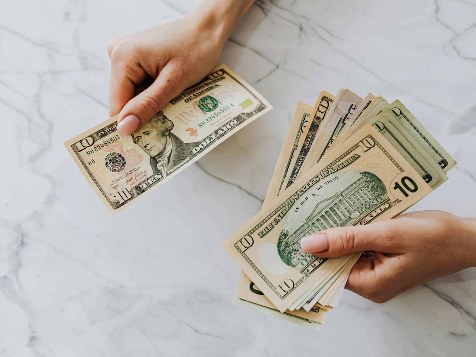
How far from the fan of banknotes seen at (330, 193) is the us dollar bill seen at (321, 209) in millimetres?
14 millimeters
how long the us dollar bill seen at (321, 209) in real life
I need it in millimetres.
149 millimeters
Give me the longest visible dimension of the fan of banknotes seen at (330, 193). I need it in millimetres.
196 millimeters
